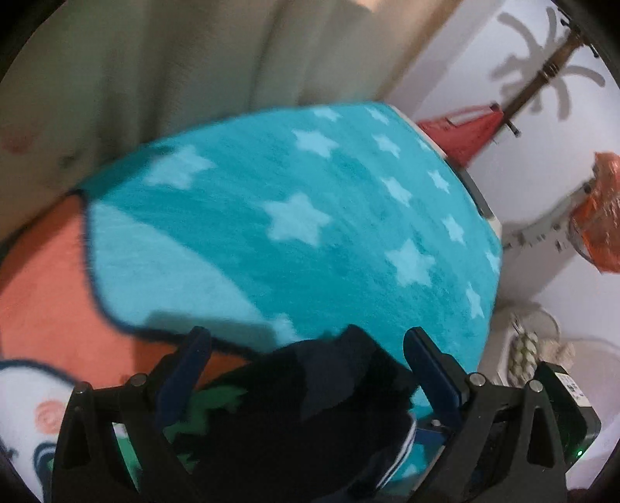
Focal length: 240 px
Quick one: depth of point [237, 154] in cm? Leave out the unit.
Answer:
19.2
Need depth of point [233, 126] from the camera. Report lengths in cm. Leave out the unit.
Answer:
20.6
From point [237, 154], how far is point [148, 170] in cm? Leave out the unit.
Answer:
8.0
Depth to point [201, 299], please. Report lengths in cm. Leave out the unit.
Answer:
13.7
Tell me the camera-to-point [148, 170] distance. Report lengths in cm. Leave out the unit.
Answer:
15.0
